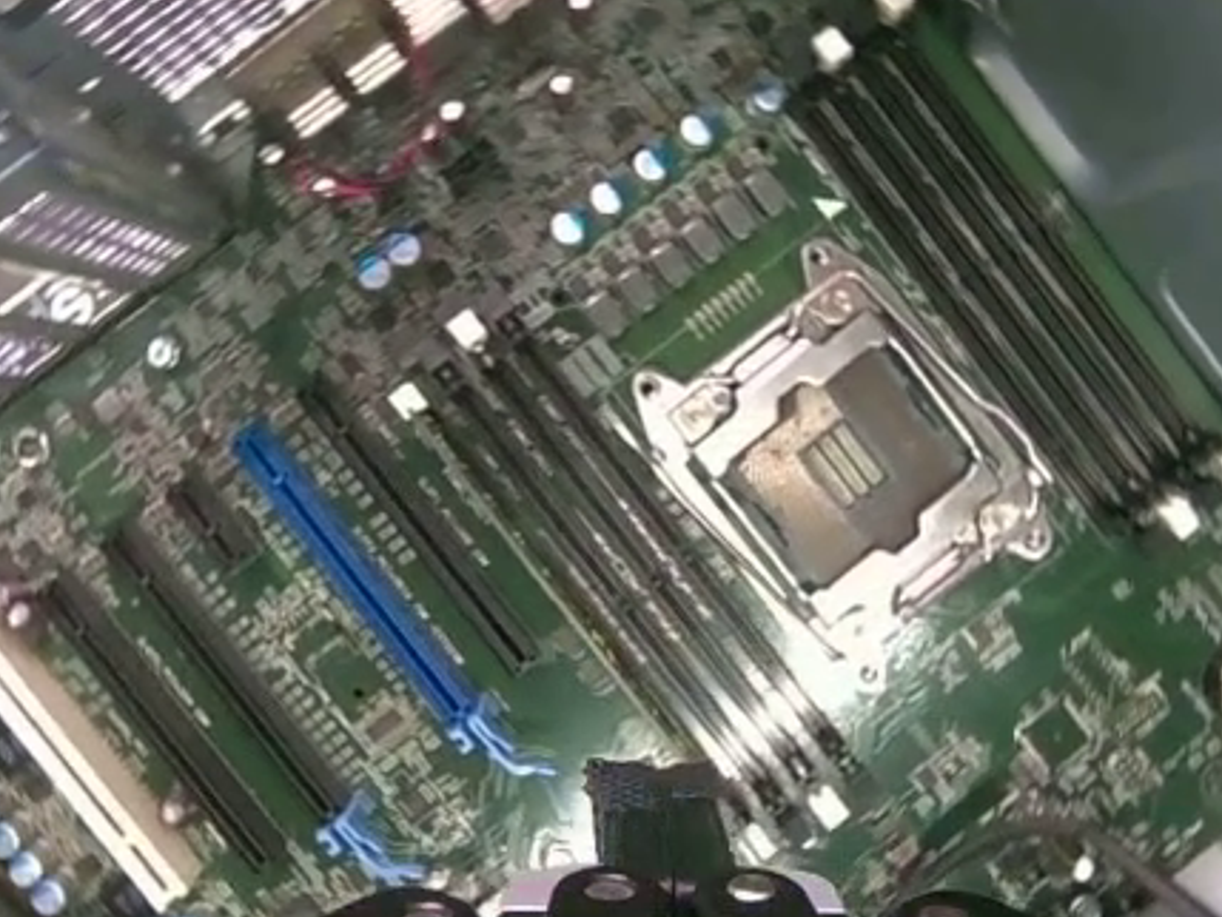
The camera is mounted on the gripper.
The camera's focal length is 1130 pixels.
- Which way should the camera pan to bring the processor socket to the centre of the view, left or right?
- Right
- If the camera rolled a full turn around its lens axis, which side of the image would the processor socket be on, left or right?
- Right
